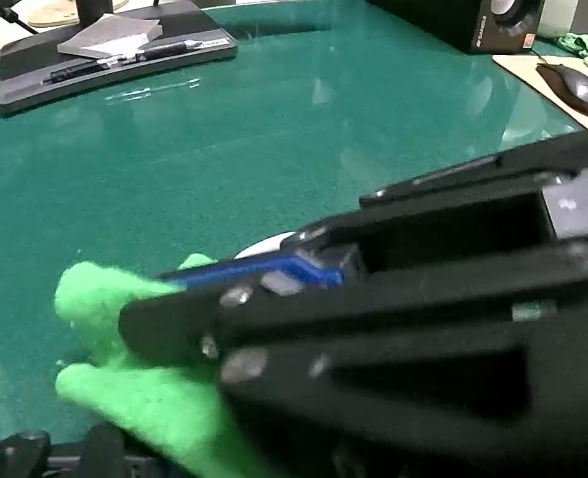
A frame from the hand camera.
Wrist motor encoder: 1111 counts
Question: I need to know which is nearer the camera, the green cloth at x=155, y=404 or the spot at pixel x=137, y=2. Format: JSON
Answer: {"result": "green cloth at x=155, y=404"}

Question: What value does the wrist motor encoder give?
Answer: 1111 counts

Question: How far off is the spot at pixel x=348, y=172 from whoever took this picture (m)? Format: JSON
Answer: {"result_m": 0.282}

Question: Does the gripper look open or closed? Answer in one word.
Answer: Closed

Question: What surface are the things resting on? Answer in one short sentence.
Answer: They are on a shiny dark green tabletop.

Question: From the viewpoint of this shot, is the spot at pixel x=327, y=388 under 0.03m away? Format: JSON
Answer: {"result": false}

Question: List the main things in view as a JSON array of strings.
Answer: ["black gripper", "bright green cloth", "pen", "black stand base", "black speaker", "computer mouse", "green tabletop"]

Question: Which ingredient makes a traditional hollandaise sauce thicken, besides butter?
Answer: Egg yolks

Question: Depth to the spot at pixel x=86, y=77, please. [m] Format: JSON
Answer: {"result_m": 0.337}

